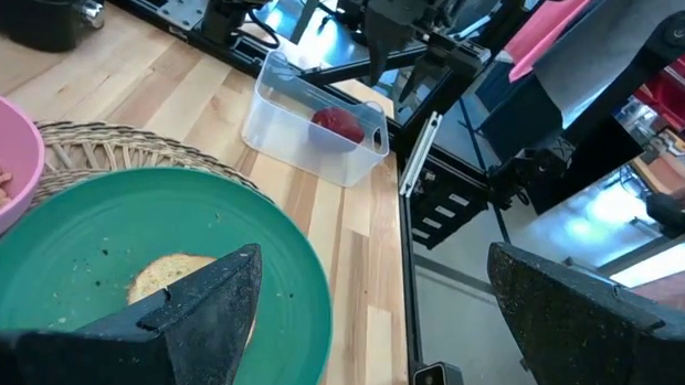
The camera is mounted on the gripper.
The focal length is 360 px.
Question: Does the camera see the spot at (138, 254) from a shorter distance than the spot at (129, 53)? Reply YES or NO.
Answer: YES.

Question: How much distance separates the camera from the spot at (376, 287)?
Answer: Around 44.3 cm.

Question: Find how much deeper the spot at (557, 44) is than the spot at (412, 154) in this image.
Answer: Around 227.1 cm.

